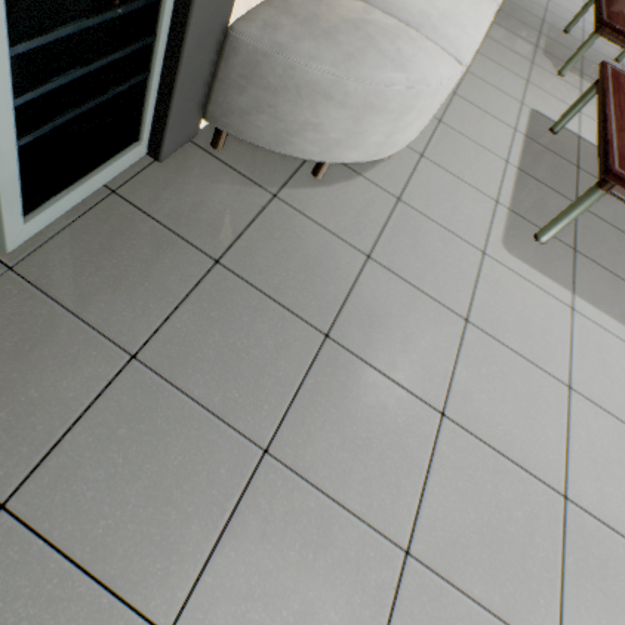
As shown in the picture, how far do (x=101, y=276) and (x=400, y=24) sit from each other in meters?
1.75

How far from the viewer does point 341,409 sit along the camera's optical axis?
169 centimetres

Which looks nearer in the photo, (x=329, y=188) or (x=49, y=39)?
(x=49, y=39)

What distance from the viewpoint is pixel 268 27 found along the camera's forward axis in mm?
1655

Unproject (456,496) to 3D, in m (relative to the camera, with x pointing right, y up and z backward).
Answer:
(0.45, -0.58, -1.71)

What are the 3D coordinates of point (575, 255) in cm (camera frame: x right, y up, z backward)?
(144, 34, -281)

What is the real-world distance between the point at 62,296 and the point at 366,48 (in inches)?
58.3

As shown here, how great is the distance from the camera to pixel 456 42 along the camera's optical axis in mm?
2278

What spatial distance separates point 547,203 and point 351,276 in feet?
5.52

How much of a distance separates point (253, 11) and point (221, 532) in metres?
1.78

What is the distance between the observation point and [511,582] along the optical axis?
164 centimetres

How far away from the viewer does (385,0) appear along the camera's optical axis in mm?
2206

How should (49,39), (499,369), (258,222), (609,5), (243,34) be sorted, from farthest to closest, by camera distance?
1. (609,5)
2. (499,369)
3. (258,222)
4. (243,34)
5. (49,39)

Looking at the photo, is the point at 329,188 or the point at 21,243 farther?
the point at 329,188

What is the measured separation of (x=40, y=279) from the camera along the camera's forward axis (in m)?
1.45

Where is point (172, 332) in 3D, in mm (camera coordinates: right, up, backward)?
(-474, -60, -1562)

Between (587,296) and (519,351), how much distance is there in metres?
0.72

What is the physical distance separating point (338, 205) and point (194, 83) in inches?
34.0

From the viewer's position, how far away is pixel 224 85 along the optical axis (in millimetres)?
1778

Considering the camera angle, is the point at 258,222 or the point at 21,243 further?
the point at 258,222

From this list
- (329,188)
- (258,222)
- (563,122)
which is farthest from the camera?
(563,122)

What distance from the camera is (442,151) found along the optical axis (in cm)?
288

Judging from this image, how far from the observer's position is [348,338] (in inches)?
73.1
